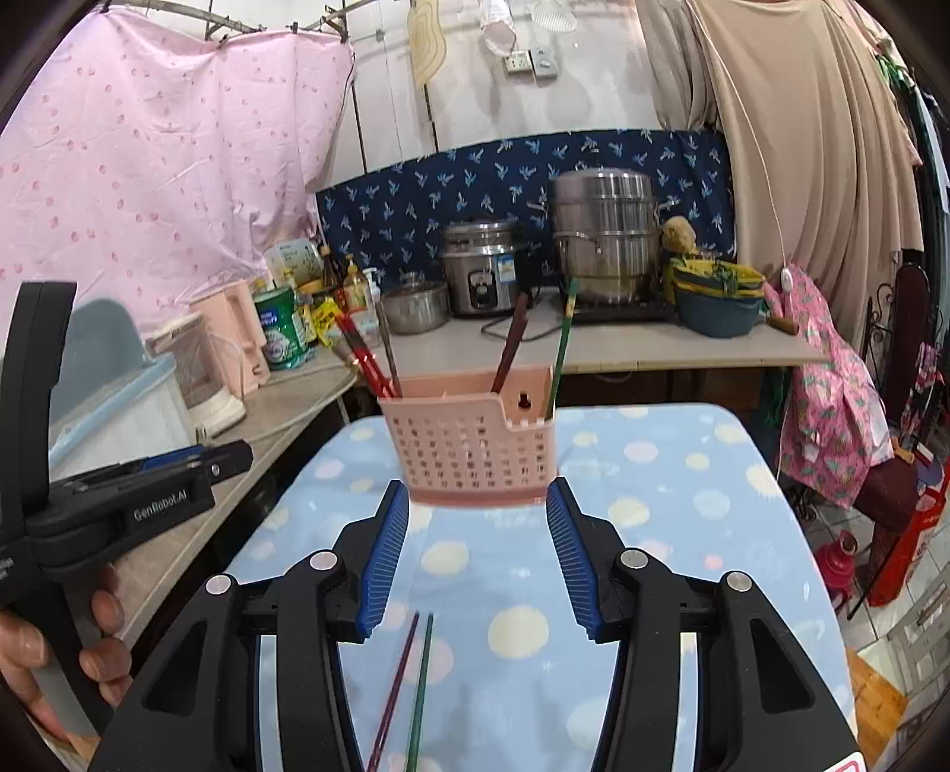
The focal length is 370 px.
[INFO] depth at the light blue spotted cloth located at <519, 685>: 22.4 cm.
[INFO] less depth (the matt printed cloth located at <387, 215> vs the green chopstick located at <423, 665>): The green chopstick.
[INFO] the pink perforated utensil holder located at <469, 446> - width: 17.9 cm.
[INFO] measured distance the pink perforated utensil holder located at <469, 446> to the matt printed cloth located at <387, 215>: 106.0 cm.
